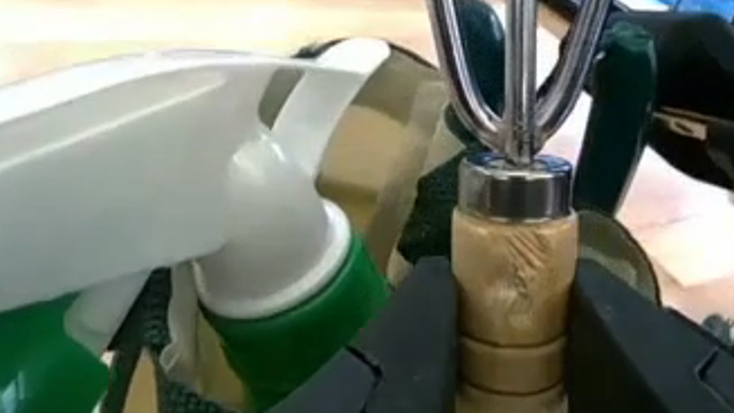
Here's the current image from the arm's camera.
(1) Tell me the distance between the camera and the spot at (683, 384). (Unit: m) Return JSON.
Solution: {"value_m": 0.07}
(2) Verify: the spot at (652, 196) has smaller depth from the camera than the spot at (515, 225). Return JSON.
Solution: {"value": false}
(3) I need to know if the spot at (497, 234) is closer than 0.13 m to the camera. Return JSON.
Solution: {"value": true}
